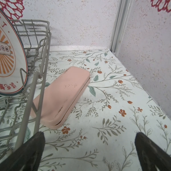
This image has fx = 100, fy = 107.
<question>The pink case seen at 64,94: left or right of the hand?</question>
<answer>left</answer>
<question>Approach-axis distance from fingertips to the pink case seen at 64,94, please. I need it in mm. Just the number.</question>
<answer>106</answer>
